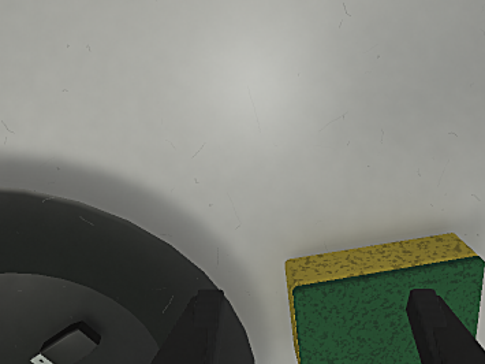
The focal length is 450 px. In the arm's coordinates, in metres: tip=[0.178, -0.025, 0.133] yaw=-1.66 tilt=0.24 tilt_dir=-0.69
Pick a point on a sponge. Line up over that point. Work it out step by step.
Sponge: at (372, 301)
Going straight down, the gripper lands at: (271, 173)
Offset right in the image ≈ 0.049 m
Offset up in the image ≈ -0.060 m
Image right, in the arm's axes = (cos(yaw), sin(yaw)) = (cos(-1.66), sin(-1.66)) = (-0.089, -0.996)
Image up, in the arm's axes = (-sin(yaw), cos(yaw)) = (0.996, -0.089)
Move = offset right × image right + offset up × image up = 0.049 × (-0.089, -0.996) + (-0.060) × (0.996, -0.089) = (-0.064, -0.043) m
New position = tip + move = (0.178, -0.025) + (-0.064, -0.043) = (0.114, -0.068) m
Length of the move = √((-0.064)² + (-0.043)²) = 0.077 m
Already lined up (within 0.02 m)? 0.077 ≥ 0.02, so no
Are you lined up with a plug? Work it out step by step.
Plug: at (67, 348)
Going straight down, the gripper lands at: (271, 173)
Offset right in the image ≈ -0.112 m
Offset up in the image ≈ -0.088 m
Image right, in the arm's axes = (cos(yaw), sin(yaw)) = (cos(-1.66), sin(-1.66)) = (-0.089, -0.996)
Image up, in the arm's axes = (-sin(yaw), cos(yaw)) = (0.996, -0.089)
Move = offset right × image right + offset up × image up = -0.112 × (-0.089, -0.996) + (-0.088) × (0.996, -0.089) = (-0.078, 0.119) m
New position = tip + move = (0.178, -0.025) + (-0.078, 0.119) = (0.100, 0.094) m
Length of the move = √((-0.078)² + 0.119²) = 0.142 m
Lined up (within 0.02 m)? 0.142 ≥ 0.02, so no
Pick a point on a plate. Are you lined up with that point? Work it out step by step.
Plate: at (33, 296)
Going straight down, the gripper lands at: (271, 173)
Offset right in the image ≈ -0.125 m
Offset up in the image ≈ -0.060 m
Image right, in the arm's axes = (cos(yaw), sin(yaw)) = (cos(-1.66), sin(-1.66)) = (-0.089, -0.996)
Image up, in the arm's axes = (-sin(yaw), cos(yaw)) = (0.996, -0.089)
Move = offset right × image right + offset up × image up = -0.125 × (-0.089, -0.996) + (-0.060) × (0.996, -0.089) = (-0.049, 0.130) m
New position = tip + move = (0.178, -0.025) + (-0.049, 0.130) = (0.129, 0.105) m
Length of the move = √((-0.049)² + 0.130²) = 0.139 m
Lined up (within 0.02 m)? 0.139 ≥ 0.02, so no
